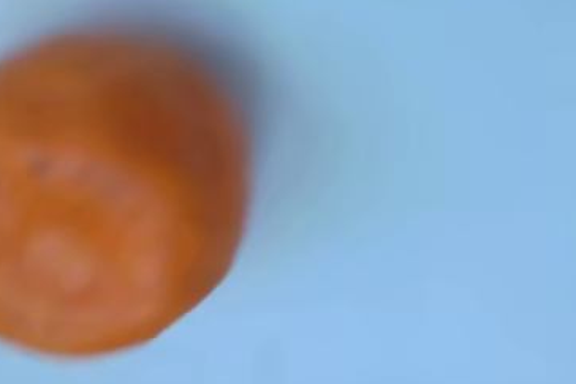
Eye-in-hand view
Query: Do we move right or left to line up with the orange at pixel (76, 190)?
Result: left
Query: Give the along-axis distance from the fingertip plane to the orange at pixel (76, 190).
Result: 2.5 inches
